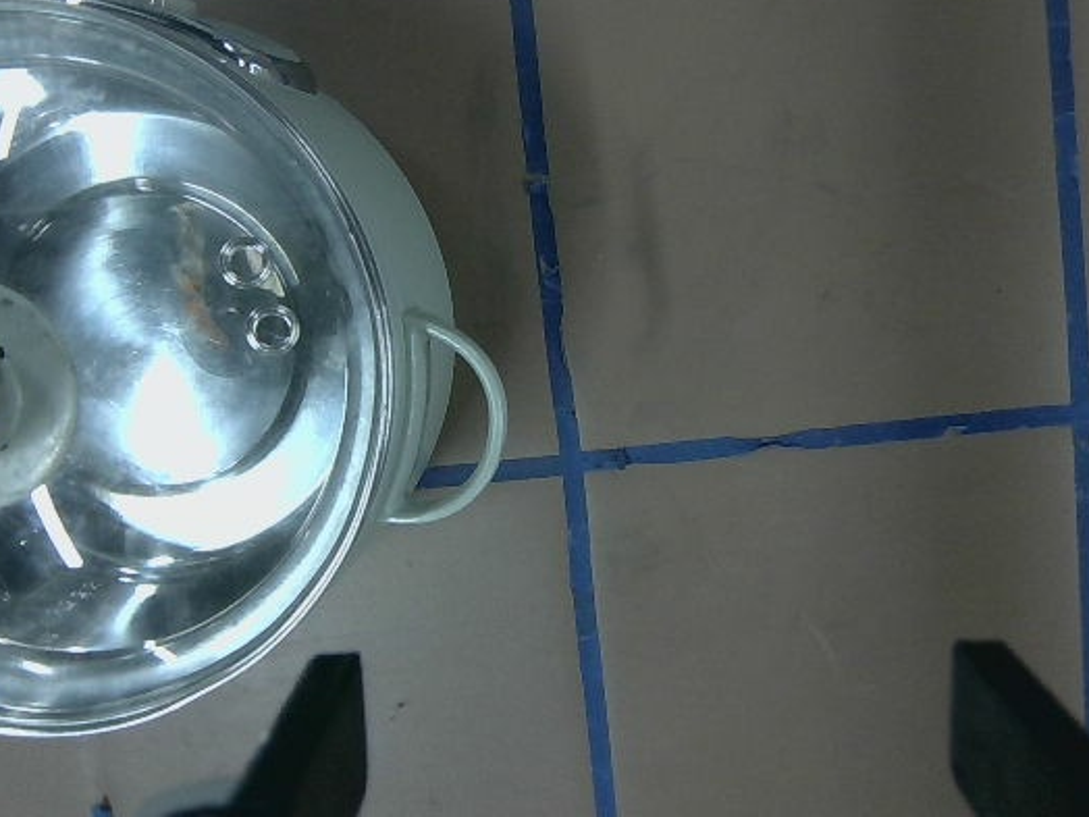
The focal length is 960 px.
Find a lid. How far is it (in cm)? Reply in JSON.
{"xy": [121, 360], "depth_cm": 40.3}
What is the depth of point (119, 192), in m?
0.391
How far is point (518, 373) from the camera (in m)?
0.443
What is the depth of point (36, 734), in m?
0.326
